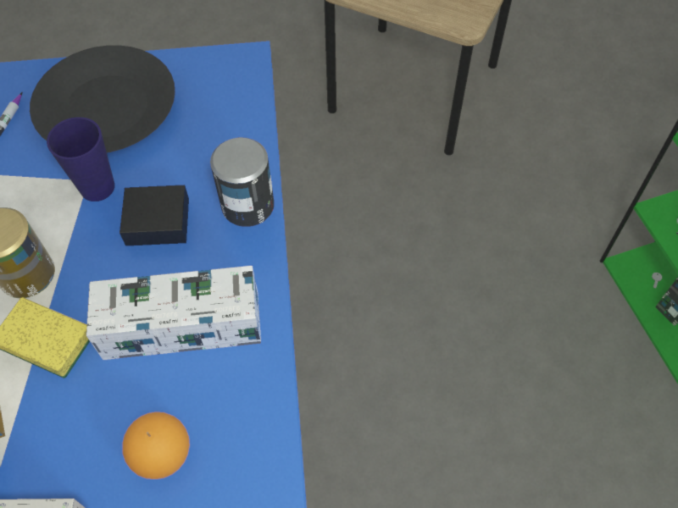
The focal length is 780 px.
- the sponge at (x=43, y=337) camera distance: 37.7 inches
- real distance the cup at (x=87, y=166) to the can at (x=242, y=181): 8.4 inches
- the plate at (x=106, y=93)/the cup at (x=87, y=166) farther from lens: The plate
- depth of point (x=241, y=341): 38.2 inches
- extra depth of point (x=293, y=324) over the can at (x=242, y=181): 40.3 inches
